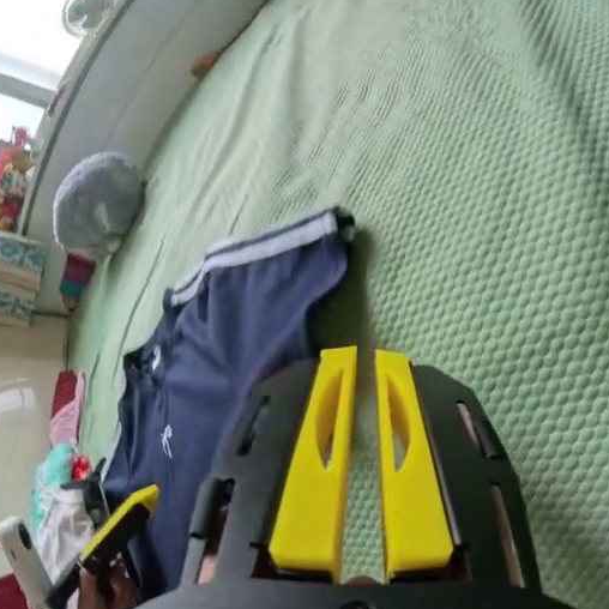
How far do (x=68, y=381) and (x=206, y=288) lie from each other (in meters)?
1.306

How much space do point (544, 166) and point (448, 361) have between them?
12.3 cm

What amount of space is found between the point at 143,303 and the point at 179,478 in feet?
1.318

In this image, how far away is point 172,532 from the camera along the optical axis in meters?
0.368

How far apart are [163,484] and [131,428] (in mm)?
184

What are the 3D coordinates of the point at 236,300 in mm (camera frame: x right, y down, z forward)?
(-64, -5, 320)

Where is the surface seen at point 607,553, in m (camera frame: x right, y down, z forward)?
(0.131, 0.107, 0.078)

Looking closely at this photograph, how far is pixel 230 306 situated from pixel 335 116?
0.216 m

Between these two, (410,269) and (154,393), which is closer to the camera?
(410,269)

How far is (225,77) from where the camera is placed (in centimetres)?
77.1

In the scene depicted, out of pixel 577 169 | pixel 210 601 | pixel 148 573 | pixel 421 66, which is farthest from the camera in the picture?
pixel 148 573

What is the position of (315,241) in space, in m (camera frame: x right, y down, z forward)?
(0.008, -0.048, 0.257)

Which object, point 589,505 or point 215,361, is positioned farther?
point 215,361

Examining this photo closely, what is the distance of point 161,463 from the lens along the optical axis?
1.382ft

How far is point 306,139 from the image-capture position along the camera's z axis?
340 millimetres

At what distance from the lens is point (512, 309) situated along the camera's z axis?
146 mm

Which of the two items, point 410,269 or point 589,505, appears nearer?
point 589,505

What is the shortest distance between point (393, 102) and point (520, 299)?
8.28 inches

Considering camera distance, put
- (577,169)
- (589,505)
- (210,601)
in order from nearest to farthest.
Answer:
(210,601), (589,505), (577,169)

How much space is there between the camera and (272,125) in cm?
40.7

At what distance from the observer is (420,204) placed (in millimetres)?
206

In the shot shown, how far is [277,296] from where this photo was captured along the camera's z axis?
277 mm

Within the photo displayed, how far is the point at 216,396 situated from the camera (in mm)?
320
